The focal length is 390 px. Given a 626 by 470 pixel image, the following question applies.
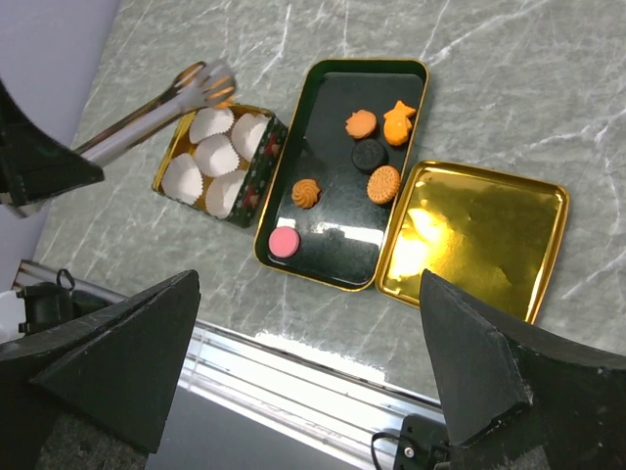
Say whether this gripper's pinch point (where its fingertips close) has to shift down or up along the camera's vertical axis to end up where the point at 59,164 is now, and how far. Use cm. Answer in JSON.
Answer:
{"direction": "up", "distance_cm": 7.8}

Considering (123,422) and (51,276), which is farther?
(51,276)

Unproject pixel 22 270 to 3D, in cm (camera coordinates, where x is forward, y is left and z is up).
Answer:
(77.4, 60.7, -7.8)

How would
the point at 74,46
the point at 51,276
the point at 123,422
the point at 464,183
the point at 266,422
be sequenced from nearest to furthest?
the point at 123,422 < the point at 464,183 < the point at 266,422 < the point at 51,276 < the point at 74,46

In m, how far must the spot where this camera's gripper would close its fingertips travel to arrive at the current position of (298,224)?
0.390

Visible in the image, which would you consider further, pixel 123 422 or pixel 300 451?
pixel 300 451

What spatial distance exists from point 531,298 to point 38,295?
62.0 cm

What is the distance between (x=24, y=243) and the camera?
777 millimetres

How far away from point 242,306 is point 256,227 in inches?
4.60

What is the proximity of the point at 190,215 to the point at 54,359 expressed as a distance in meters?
0.584

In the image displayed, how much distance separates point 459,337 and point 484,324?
1.5 centimetres

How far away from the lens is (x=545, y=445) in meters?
0.067

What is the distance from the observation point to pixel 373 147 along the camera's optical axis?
1.652ft

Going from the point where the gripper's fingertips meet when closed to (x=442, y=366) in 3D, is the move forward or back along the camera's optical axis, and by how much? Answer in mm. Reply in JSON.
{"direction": "back", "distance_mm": 29}

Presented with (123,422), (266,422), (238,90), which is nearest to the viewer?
(123,422)

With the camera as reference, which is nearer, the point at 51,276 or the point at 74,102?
the point at 51,276

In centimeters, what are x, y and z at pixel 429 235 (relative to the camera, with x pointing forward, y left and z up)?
(46.3, -13.2, -0.4)

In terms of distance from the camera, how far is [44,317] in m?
0.512

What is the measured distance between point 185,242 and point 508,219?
47.1 centimetres

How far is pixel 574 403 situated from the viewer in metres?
0.057

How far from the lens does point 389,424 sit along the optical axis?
17.22 inches

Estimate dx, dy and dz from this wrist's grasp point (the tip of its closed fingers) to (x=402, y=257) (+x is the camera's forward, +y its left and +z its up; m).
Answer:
(0.321, -0.105, -0.012)

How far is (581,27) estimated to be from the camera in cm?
44.9

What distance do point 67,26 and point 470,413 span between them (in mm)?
1004

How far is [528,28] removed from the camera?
473 mm

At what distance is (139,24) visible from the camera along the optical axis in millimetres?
804

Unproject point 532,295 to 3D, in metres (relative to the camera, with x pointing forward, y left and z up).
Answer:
(0.406, -0.226, -0.067)
